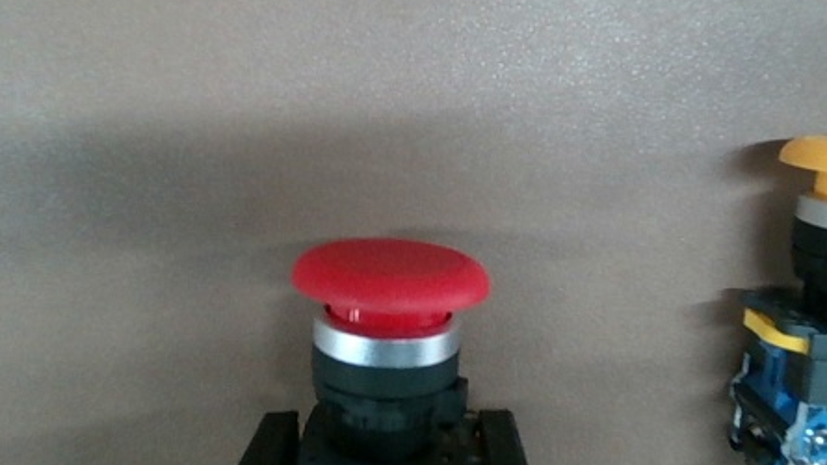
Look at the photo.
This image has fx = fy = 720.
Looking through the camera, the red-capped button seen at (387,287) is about 131 millimeters away.
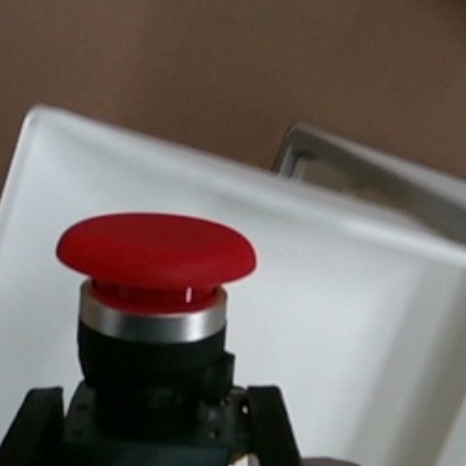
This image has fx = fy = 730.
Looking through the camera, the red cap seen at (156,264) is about 132 millimeters away.
